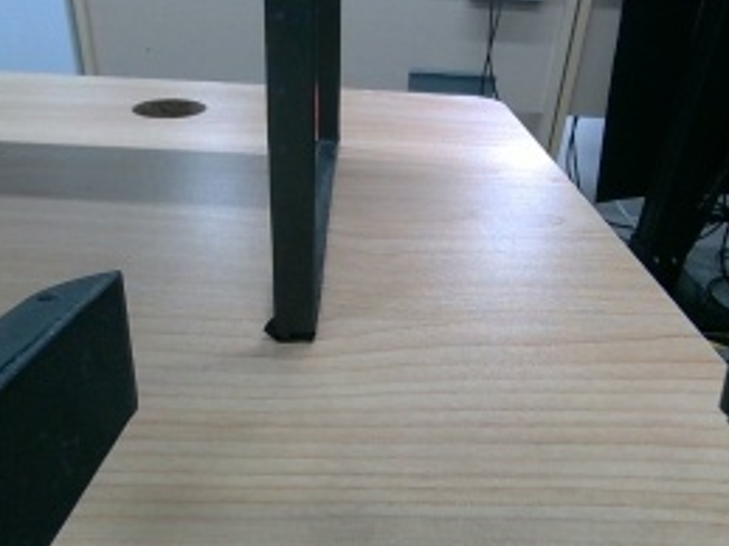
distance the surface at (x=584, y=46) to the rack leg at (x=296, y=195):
147 cm
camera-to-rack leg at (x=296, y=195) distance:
22 cm
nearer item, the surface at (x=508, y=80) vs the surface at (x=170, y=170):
The surface at (x=170, y=170)
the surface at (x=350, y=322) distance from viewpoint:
26 cm
